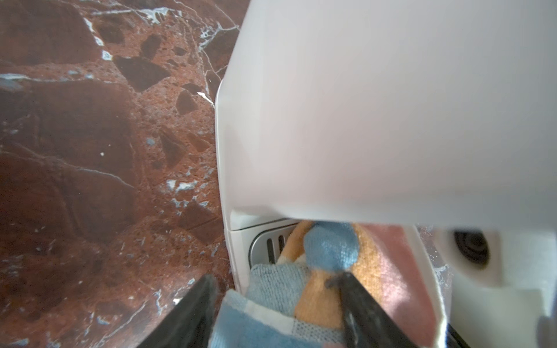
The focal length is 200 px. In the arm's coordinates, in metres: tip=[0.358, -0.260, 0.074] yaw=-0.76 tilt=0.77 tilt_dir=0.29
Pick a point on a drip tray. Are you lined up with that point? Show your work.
Drip tray: at (265, 244)
Where the gripper would land if lowered straight down: (277, 283)
Error right in the image ≈ 0.016 m (measured in the arm's xy plane; from this camera angle, the point appears left of the landing spot)
Error up in the image ≈ 0.009 m
Image right, in the arm's axes = (cos(yaw), sin(yaw)) = (cos(-0.76), sin(-0.76)) = (0.725, -0.689)
Image up, in the arm's axes = (-sin(yaw), cos(yaw)) = (0.689, 0.725)
Move = error right × image right + error up × image up = 0.016 × (0.725, -0.689) + 0.009 × (0.689, 0.725) = (0.018, -0.004) m
Target = tip + move = (0.358, -0.260) + (0.018, -0.004) = (0.376, -0.264) m
Distance to move = √(0.018² + (-0.004)²) = 0.018 m
Lined up (within 0.02 m)? 0.018 < 0.02, so yes
